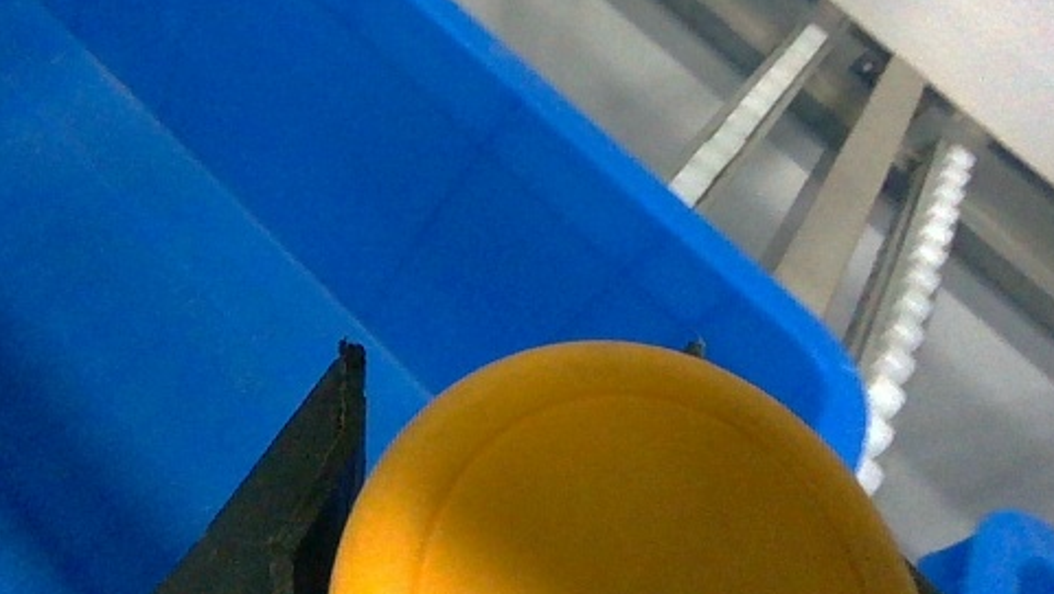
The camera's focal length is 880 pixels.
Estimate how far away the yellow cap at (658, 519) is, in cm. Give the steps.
Real span ≈ 3.8 cm
Endpoints: (351, 519), (879, 519)
Apparent span = 879 − 351 = 528 px
Depth = focal length × real span / apparent span = 880 × 3.8 / 528 = 6.3 cm
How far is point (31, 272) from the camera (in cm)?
35.1
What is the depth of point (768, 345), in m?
0.272
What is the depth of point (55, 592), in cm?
29.0
